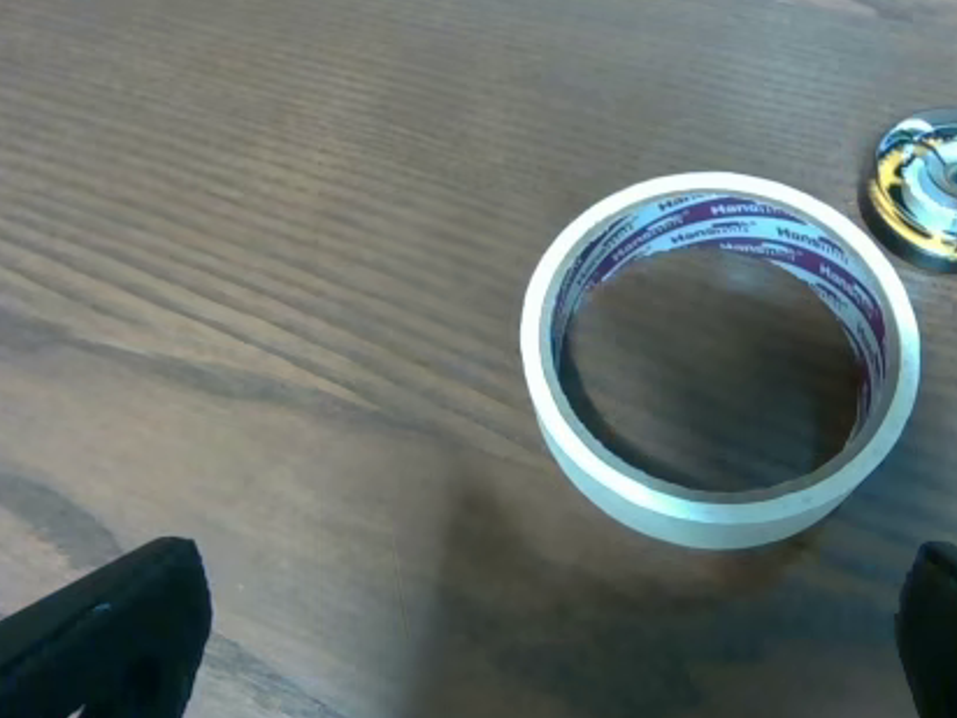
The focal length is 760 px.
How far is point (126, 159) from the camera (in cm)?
24.9
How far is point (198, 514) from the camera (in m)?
0.188
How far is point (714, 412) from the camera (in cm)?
18.9
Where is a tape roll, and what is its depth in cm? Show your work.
Pixel: (739, 212)
Endpoints: (579, 218), (850, 489)
Size in pixels = √((850 - 579)² + (489 - 218)²) = 383 px
Real size ≈ 8.9 cm
Depth = focal length × real size / size in pixels = 760 × 8.9 / 383 = 17.7 cm
